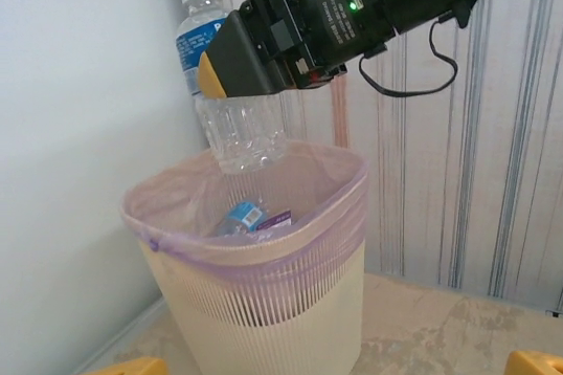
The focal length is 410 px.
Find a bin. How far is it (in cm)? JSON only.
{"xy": [265, 303], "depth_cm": 39.2}
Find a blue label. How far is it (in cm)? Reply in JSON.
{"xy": [193, 42], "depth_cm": 31.8}
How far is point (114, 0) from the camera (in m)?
0.654
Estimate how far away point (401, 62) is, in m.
0.634
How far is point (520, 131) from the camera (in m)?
0.604
